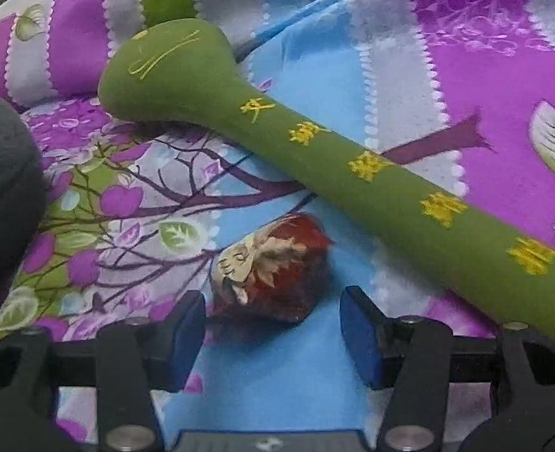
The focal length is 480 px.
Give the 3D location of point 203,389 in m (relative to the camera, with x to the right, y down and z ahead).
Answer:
(-0.026, 0.059, 0.163)

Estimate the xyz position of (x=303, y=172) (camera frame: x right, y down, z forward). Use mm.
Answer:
(11, -22, 200)

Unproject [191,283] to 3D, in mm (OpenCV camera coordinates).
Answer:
(-37, 25, 203)

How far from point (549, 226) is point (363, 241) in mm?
73

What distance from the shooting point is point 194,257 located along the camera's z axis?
0.213 meters

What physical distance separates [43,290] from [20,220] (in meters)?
0.040

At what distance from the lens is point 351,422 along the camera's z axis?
13.7cm

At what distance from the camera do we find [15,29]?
390 mm

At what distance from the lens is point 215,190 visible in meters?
0.234

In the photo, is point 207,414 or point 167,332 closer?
point 167,332

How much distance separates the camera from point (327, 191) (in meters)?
0.189

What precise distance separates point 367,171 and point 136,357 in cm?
12.1

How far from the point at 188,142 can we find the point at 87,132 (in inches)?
4.02

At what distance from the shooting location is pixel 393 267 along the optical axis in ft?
0.562

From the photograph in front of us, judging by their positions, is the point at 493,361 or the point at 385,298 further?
the point at 385,298

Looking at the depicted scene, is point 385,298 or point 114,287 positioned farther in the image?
point 114,287

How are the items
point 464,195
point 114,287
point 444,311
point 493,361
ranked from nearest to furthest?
point 493,361, point 444,311, point 464,195, point 114,287

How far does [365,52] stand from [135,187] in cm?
15.7

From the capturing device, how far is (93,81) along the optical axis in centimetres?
36.9

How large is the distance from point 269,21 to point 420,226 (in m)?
0.233

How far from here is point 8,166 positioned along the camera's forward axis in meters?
0.211

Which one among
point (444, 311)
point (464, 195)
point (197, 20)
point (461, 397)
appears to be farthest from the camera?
point (197, 20)

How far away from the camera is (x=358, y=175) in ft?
0.584
